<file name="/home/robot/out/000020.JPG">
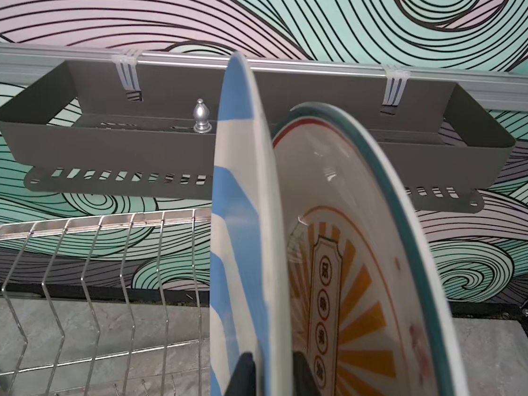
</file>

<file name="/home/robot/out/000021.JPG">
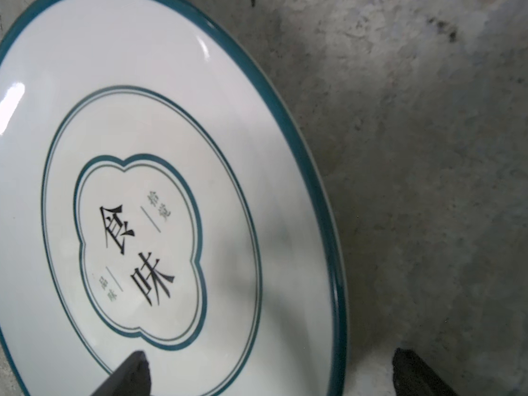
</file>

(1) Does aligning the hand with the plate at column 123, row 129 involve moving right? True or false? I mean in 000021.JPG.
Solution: False
